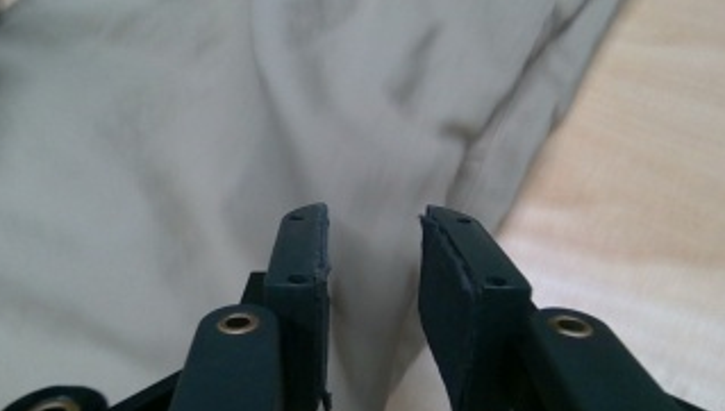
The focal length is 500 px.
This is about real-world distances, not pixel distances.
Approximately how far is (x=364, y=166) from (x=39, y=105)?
15.4 cm

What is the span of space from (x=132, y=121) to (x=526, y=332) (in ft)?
0.63

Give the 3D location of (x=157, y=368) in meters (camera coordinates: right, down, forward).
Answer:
(-0.066, 0.053, 0.153)

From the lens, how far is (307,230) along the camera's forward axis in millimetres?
96

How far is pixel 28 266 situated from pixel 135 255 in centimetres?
4.0

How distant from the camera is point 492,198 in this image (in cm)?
18.3

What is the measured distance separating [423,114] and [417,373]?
0.331ft

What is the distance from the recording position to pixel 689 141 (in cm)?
19.3

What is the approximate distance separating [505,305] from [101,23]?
0.25m

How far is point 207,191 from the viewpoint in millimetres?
189

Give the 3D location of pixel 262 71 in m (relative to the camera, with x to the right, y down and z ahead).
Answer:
(-0.044, -0.059, 0.218)

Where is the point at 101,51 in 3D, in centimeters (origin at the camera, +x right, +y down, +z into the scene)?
(-12.6, -7.5, 23.5)

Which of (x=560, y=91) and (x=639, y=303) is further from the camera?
(x=560, y=91)

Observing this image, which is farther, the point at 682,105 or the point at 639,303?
the point at 682,105

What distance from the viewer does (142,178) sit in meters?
0.19

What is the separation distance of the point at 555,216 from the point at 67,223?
18.2 centimetres

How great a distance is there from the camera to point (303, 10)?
233 millimetres

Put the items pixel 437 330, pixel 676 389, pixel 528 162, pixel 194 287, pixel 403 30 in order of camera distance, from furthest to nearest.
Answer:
pixel 403 30, pixel 528 162, pixel 194 287, pixel 676 389, pixel 437 330

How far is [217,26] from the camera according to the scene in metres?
0.24

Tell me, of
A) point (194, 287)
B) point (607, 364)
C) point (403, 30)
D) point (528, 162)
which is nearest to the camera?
point (607, 364)

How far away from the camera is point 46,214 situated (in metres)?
0.19

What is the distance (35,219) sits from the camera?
0.610 ft

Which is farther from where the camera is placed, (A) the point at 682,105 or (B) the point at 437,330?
(A) the point at 682,105
